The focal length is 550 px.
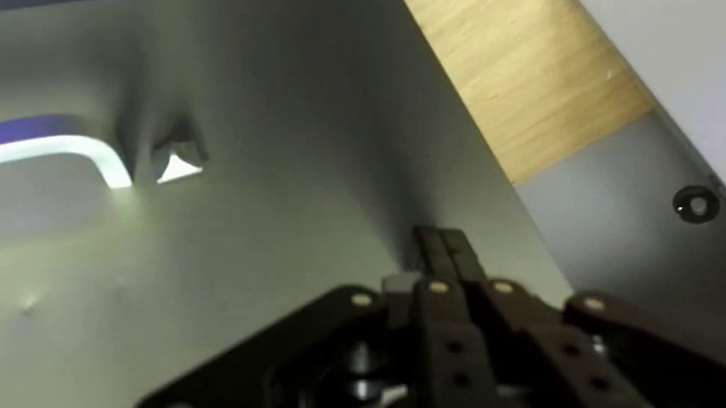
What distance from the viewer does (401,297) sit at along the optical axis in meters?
0.132

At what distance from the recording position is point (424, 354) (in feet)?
0.315

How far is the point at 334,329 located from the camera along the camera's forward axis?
108 mm

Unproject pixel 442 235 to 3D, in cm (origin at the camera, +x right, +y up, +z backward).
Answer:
(2.3, -0.9, -16.2)

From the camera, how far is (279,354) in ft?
0.327

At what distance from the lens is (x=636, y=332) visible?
11.4cm

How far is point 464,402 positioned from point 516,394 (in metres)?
0.018

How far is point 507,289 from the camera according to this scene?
0.129 m

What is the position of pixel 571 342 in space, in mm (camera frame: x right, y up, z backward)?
(38, -25, -102)

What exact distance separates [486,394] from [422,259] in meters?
0.066

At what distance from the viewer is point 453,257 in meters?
0.148

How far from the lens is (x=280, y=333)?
0.349 feet

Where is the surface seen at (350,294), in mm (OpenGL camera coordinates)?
(-3, -20, -120)

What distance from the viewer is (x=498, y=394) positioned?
0.087m

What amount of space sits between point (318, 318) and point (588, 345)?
5.1cm

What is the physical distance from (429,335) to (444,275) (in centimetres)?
3.8
